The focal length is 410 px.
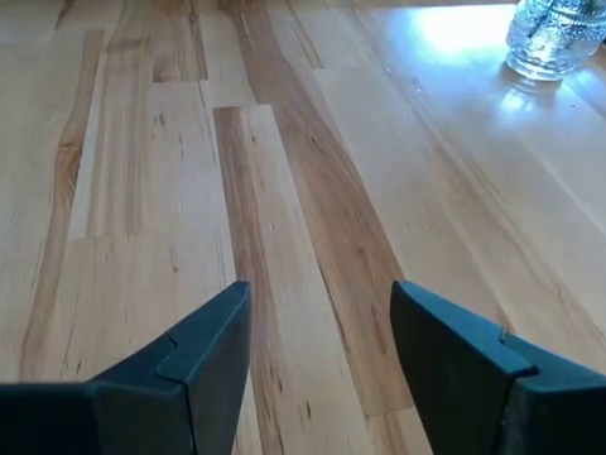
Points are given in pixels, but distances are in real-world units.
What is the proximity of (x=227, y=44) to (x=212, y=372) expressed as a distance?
36.2 centimetres

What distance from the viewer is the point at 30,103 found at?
0.955 feet

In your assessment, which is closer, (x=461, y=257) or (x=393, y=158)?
(x=461, y=257)

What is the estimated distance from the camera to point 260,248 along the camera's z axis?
22.4 cm

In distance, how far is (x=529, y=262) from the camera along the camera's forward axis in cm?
23.6

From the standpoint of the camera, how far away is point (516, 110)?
34.0 cm

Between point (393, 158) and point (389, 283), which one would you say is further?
point (393, 158)

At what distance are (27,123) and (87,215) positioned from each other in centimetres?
10.7

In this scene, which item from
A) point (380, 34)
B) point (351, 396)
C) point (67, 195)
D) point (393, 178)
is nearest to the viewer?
point (351, 396)

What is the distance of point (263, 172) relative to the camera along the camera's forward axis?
0.865ft

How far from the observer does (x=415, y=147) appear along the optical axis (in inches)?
11.63

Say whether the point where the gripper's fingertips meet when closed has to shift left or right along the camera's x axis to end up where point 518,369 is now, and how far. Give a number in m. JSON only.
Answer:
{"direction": "right", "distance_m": 0.025}

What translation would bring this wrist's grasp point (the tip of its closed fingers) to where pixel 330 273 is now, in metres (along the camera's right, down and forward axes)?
(0.007, 0.005, 0.108)

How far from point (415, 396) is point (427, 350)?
0.044ft

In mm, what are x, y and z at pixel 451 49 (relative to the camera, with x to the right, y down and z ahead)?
(143, -171, 399)

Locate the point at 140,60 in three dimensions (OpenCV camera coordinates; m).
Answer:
(-0.138, -0.142, 0.342)

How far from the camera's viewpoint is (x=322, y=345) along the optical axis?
0.192 m

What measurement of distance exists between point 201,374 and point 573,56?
420mm

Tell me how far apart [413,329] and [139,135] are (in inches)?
9.72

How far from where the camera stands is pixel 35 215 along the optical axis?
0.225 metres

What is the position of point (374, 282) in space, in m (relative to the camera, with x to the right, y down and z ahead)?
(0.037, 0.029, 0.217)

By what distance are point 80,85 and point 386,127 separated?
0.239m

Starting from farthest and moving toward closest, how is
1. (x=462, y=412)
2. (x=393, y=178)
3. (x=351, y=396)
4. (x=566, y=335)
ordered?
(x=393, y=178) > (x=566, y=335) > (x=351, y=396) > (x=462, y=412)

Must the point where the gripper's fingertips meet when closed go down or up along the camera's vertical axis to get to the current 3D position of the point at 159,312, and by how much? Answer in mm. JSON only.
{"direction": "down", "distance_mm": 22}

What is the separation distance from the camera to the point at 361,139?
29.5cm

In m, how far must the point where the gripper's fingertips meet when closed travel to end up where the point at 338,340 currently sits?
0.092

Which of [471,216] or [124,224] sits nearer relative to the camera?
[124,224]
